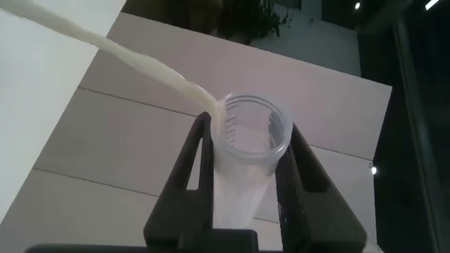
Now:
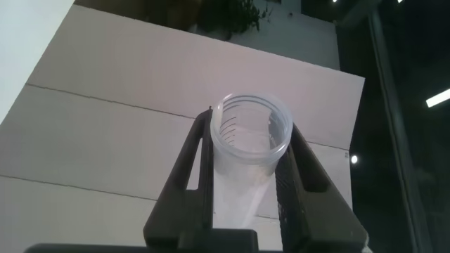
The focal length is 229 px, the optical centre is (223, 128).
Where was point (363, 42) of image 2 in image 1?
[386, 50]
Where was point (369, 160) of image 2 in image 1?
[391, 170]
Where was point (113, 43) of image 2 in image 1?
[142, 46]
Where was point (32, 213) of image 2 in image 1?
[62, 206]
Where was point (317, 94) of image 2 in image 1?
[341, 102]
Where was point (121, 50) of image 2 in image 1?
[149, 53]
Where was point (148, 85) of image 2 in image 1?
[173, 87]
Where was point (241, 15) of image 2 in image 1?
[261, 21]
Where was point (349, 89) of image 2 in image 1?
[374, 98]
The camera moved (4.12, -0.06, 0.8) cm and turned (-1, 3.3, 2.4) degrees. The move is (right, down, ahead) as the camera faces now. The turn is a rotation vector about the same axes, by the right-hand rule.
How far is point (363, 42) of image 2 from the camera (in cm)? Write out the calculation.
In image 1: (386, 50)
Lens distortion: small
With the camera's turn undone = (386, 50) rotated by (1, -3.3, -2.4) degrees = (364, 42)
Disparity in x = 364 − 363 = 1 px, too small to triangulate
Depth ≈ 351.5 cm
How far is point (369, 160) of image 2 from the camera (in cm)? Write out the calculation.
In image 1: (391, 170)
Lens distortion: small
With the camera's turn undone = (391, 170) rotated by (1, -3.3, -2.4) degrees = (373, 158)
Disparity in x = 373 − 369 = 4 px, too small to triangulate
Depth ≈ 288.5 cm
